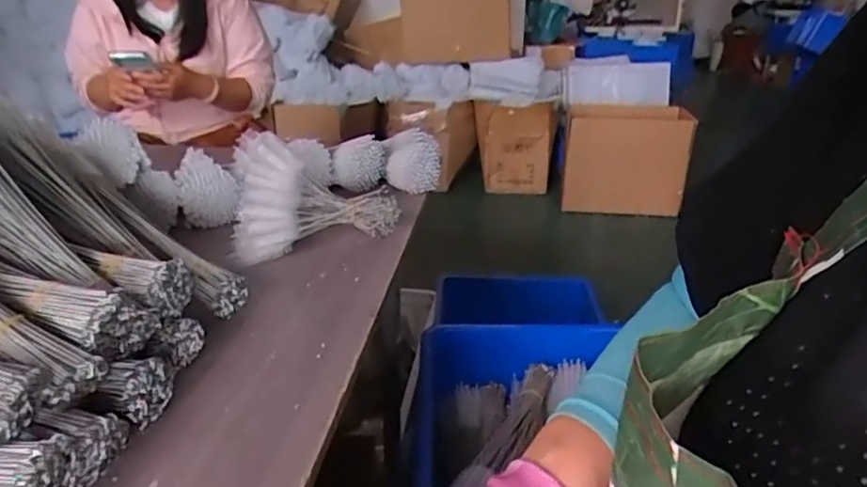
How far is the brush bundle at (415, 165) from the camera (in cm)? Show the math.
Opposite edges: (413, 128), (413, 194)
True size ≈ 11.1 cm
Apparent size = 194 - 128 = 66 px
Focal length ≈ 600 px
Depth = focal length × true size / apparent size = 600 × 11.1 / 66 = 100.9 cm
